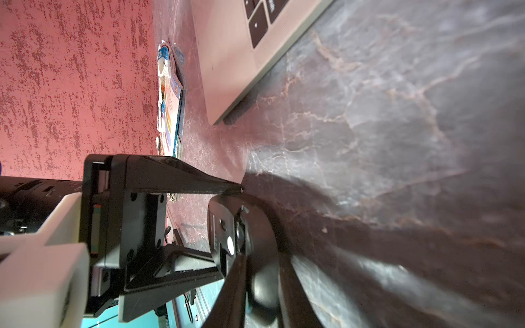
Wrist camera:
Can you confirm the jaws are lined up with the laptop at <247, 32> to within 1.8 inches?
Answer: no
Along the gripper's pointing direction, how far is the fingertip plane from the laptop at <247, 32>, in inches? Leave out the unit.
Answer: 3.0
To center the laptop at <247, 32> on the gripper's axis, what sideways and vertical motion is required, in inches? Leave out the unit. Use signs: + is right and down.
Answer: (-0.4, -4.1)
